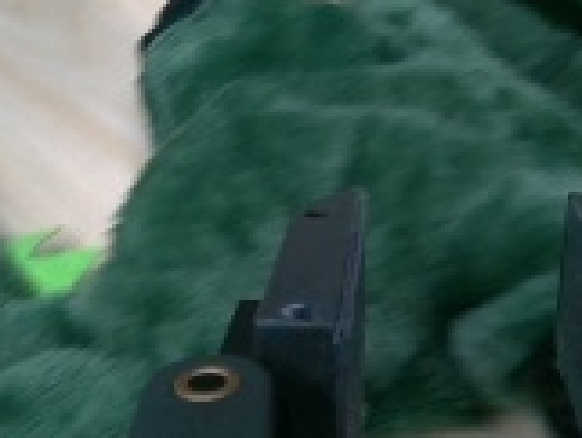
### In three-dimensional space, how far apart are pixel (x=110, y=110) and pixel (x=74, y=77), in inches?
approx. 0.8 in

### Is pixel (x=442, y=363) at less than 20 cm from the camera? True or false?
true

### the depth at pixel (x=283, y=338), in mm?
approx. 71 mm

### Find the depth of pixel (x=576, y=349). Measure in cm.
approx. 8.7 cm

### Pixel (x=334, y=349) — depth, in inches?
approx. 2.8 in

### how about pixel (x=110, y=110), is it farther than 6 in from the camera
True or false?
true

